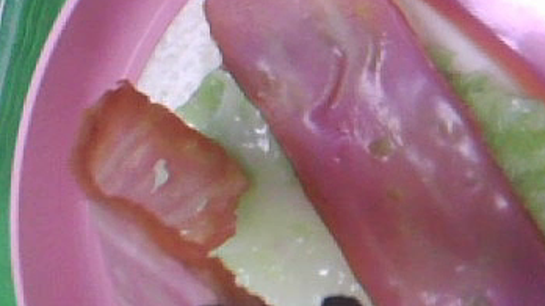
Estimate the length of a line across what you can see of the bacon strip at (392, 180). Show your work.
True size ≈ 4.2 cm
Edges: (325, 223), (475, 128)
Size in the image = √((475 − 325)² + (223 − 128)²) = 178 px
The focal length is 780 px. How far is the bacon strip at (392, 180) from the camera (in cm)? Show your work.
Depth = focal length × true size ÷ size in the image = 780 × 4.2 ÷ 178 = 18.4 cm
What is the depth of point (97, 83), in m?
0.23
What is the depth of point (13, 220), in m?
0.23
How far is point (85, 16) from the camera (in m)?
0.22
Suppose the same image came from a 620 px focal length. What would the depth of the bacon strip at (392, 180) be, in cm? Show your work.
Depth = focal length × true size ÷ size in the image = 620 × 4.2 ÷ 178 = 14.6 cm
